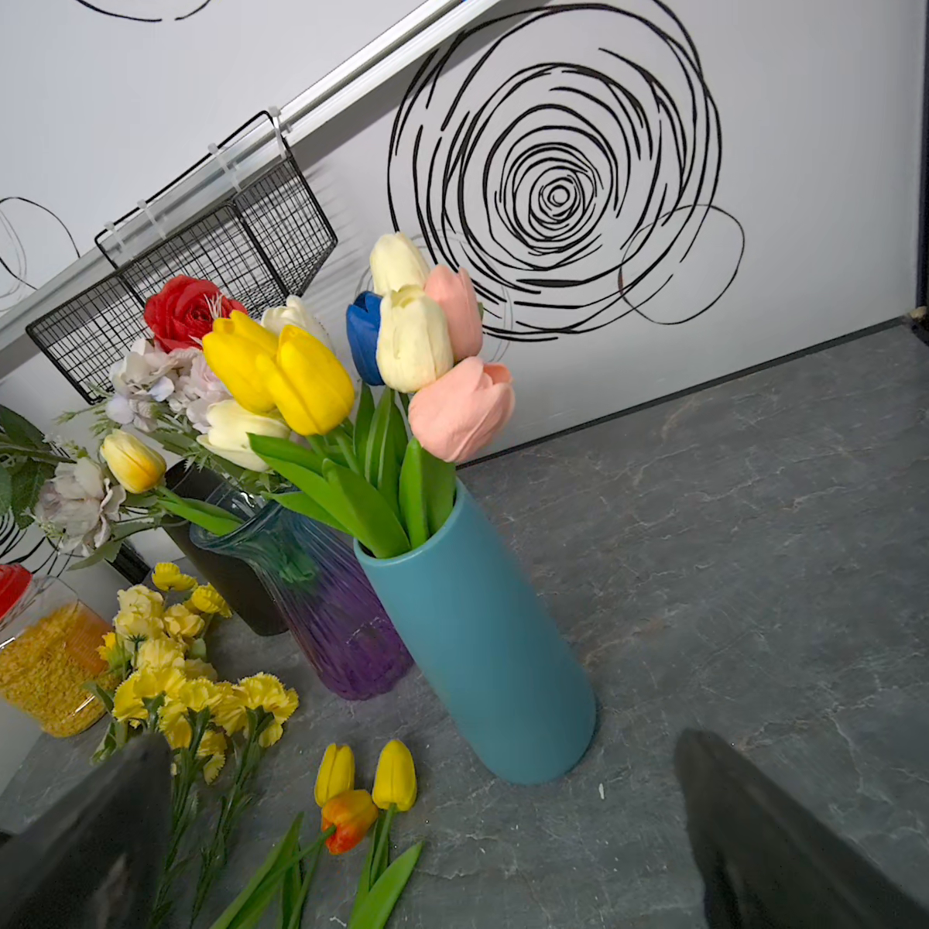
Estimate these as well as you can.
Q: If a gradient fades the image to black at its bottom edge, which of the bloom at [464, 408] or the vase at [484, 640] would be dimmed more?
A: the vase
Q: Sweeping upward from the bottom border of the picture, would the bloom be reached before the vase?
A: no
